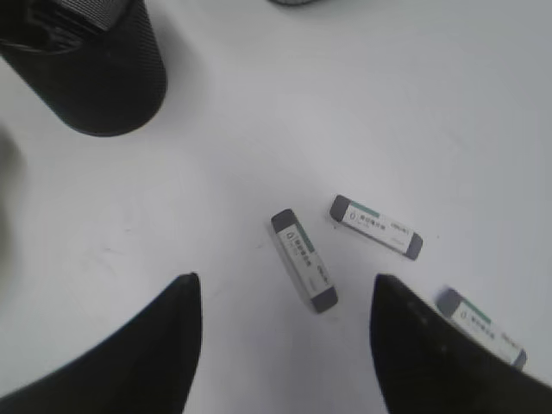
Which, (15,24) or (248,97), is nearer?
(15,24)

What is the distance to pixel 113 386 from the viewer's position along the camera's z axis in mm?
67

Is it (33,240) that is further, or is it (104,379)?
(33,240)

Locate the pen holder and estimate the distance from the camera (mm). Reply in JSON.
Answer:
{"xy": [90, 69], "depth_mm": 210}

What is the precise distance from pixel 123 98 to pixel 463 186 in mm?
229

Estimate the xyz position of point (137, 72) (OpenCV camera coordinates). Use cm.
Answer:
(-7.9, -6.8, 24.4)

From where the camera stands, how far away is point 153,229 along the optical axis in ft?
0.878

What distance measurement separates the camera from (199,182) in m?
0.279

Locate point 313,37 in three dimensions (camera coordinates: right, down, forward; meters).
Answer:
(0.028, -0.114, 0.316)

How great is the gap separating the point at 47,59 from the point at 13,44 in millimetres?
15

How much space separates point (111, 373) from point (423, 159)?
0.875 ft

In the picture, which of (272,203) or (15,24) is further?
(272,203)

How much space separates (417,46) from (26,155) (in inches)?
11.15

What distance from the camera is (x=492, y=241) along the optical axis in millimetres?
287

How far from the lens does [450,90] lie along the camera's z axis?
31.4 centimetres

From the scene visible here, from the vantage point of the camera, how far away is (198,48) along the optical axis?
30.5 centimetres

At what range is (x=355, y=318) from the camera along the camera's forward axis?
10.44 inches

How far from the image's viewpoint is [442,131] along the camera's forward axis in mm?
305
